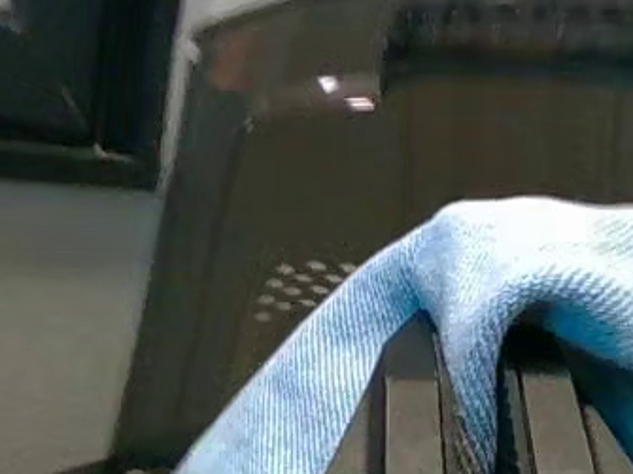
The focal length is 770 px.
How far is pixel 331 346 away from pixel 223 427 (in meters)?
0.02

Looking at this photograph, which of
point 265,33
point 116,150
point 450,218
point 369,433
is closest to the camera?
point 369,433

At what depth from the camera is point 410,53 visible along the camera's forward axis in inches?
14.02

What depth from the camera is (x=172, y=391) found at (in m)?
0.42

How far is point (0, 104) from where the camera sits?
1.859 ft

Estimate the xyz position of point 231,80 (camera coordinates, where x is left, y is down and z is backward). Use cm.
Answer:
(4.6, -8.7, -42.9)

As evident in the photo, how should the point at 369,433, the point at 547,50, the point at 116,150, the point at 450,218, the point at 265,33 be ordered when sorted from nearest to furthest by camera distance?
the point at 369,433 < the point at 450,218 < the point at 547,50 < the point at 265,33 < the point at 116,150

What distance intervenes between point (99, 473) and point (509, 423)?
16.22 inches

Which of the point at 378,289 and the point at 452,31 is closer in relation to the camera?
the point at 378,289

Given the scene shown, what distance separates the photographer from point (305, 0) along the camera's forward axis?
0.40m

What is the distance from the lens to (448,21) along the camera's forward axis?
0.34 meters

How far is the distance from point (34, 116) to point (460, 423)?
1.843 ft

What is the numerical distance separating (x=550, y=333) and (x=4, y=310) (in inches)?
21.48

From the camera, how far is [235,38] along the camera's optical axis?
1.416 feet

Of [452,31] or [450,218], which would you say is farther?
[452,31]

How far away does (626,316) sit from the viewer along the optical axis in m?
0.08

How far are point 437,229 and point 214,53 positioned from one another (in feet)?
1.18

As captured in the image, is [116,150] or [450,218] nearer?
[450,218]

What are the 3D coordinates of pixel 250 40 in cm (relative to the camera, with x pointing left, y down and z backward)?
(3.5, -10.8, -42.4)

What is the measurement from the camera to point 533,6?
1.043ft

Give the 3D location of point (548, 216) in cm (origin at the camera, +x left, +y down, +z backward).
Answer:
(-3.0, -0.3, -9.7)

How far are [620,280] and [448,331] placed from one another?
0.02 metres

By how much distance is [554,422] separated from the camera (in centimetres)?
7.5
